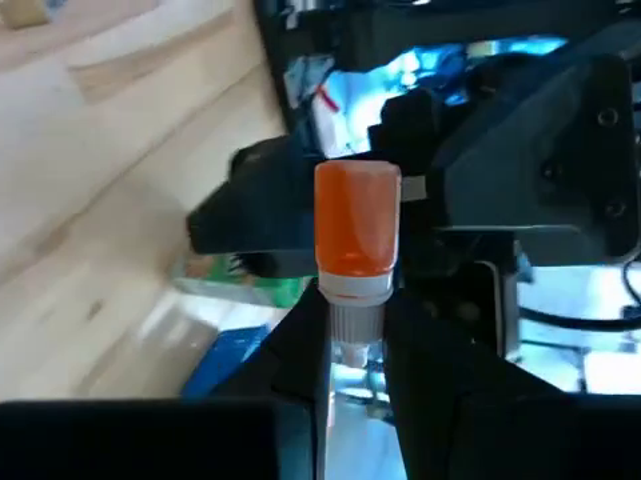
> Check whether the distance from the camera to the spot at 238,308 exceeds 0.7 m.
No.
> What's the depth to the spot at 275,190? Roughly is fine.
About 0.15 m.
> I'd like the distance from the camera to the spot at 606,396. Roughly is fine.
About 0.04 m.
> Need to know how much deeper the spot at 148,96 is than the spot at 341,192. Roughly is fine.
About 0.28 m.
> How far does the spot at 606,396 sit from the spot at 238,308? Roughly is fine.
About 0.52 m.
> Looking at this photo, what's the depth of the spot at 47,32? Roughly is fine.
About 0.29 m.
